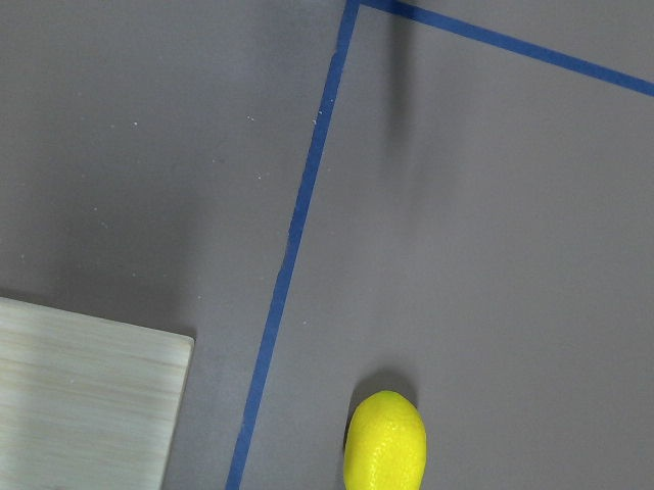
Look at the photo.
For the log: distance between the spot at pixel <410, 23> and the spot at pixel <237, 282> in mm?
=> 225 mm.
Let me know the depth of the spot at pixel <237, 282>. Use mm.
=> 336 mm.
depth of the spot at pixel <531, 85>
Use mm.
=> 356 mm.
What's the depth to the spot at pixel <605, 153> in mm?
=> 365 mm.
